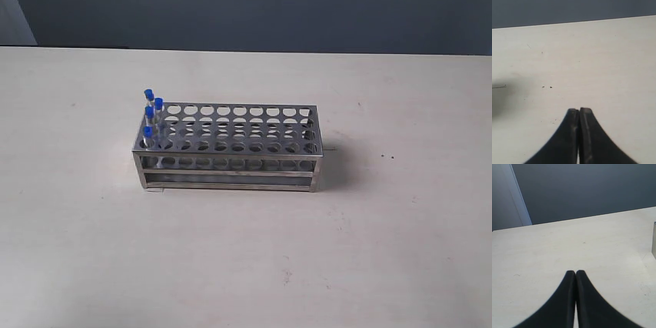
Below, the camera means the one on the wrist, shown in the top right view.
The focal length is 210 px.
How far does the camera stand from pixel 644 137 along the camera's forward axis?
308mm

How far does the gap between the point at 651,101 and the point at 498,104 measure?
274 mm

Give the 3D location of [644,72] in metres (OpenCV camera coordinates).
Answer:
(0.147, -0.019, 0.425)

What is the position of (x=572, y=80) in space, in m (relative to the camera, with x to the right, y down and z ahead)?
(-0.003, -0.003, 0.423)

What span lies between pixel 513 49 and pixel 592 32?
0.22 meters

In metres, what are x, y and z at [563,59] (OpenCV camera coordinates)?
(-0.024, -0.053, 0.486)

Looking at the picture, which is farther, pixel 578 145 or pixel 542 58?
pixel 542 58

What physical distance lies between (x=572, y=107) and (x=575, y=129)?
0.27m

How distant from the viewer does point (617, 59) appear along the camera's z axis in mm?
468

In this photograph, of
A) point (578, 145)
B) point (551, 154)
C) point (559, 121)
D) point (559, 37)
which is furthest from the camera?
point (559, 37)

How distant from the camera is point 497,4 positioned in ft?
2.94

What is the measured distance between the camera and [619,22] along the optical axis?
24.54 inches

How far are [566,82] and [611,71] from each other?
0.328ft

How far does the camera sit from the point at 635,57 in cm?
47.3

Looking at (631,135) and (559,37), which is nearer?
(631,135)

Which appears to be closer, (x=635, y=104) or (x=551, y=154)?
(x=551, y=154)

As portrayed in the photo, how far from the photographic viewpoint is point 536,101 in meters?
0.38

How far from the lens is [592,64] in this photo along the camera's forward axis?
0.46 meters

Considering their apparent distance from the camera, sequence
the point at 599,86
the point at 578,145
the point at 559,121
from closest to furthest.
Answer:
the point at 578,145 → the point at 559,121 → the point at 599,86

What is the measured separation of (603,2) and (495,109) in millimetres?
685

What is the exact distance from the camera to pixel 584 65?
0.46 metres

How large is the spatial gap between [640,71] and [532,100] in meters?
0.23

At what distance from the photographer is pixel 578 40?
1.810ft
